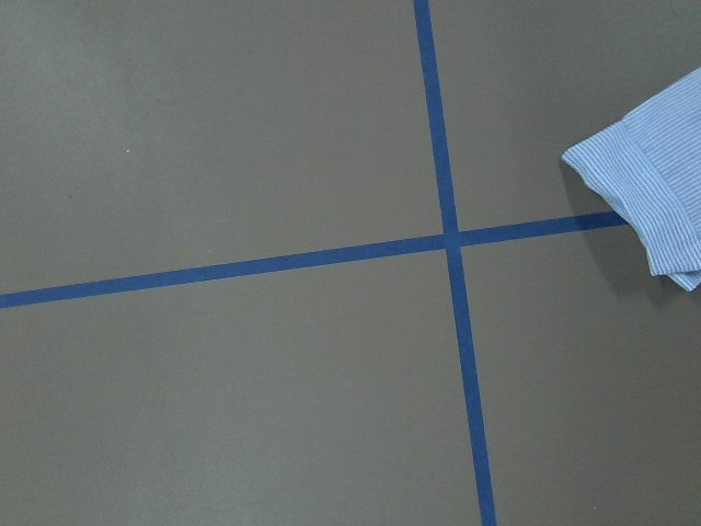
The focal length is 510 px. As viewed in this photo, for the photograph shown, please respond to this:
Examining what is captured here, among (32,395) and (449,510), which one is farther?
(32,395)

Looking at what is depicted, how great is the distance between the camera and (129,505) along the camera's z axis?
0.367 m

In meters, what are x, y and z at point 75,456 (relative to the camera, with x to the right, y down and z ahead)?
(-0.201, 0.139, 0.370)

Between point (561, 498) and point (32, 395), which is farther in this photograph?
point (32, 395)

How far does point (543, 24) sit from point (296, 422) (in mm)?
312

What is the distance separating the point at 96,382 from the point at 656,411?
38.3cm

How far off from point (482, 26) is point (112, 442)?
386mm

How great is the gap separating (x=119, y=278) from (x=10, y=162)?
120 millimetres

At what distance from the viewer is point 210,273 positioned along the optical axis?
35.7 cm

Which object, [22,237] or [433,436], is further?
[22,237]

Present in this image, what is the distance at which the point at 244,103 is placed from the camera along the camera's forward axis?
13.87 inches

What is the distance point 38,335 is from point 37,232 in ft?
0.247

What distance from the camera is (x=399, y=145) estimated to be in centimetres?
34.2

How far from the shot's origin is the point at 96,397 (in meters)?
0.368

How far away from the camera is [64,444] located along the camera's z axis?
371mm

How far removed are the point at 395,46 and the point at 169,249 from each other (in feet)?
0.685

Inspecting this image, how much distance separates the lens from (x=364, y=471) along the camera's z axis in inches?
13.71

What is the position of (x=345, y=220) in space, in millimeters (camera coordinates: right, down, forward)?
(-4, -31, 346)

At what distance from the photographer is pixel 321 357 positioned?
35.0 cm

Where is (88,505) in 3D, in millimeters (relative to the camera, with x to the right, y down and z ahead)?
(-192, 175, 370)

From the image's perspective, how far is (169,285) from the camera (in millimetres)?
360
